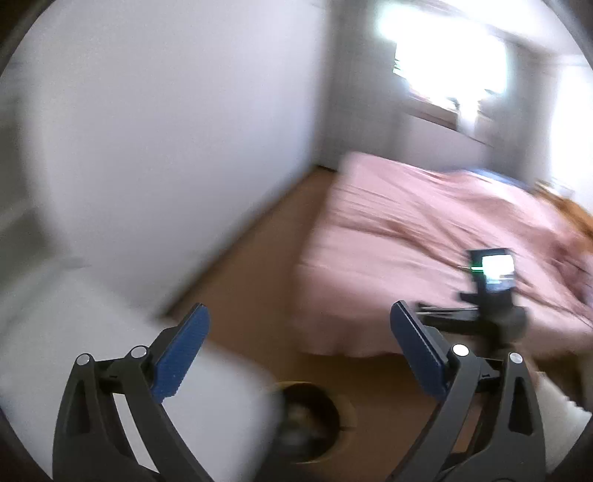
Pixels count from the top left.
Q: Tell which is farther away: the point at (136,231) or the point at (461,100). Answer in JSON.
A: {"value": "point at (461,100)"}
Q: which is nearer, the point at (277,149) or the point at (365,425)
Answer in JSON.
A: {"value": "point at (365,425)"}
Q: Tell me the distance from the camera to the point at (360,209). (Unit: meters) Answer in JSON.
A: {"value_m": 0.91}
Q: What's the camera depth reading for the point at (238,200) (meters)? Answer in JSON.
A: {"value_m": 1.22}
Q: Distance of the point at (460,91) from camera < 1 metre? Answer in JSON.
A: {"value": false}
